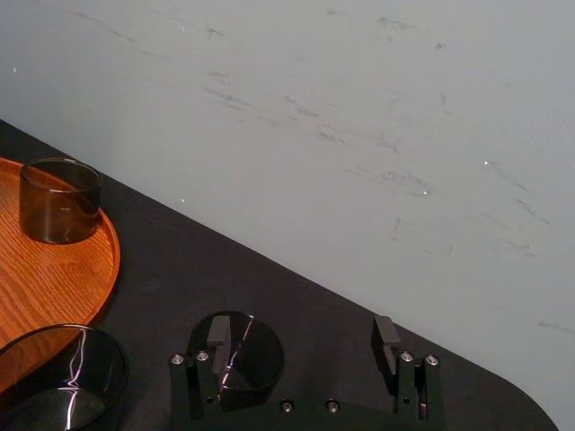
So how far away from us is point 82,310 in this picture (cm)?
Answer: 27.9cm.
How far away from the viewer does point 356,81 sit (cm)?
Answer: 36.4cm.
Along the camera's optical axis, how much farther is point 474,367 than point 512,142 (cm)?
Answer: 6.3cm.
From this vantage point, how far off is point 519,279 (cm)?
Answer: 38.1cm.
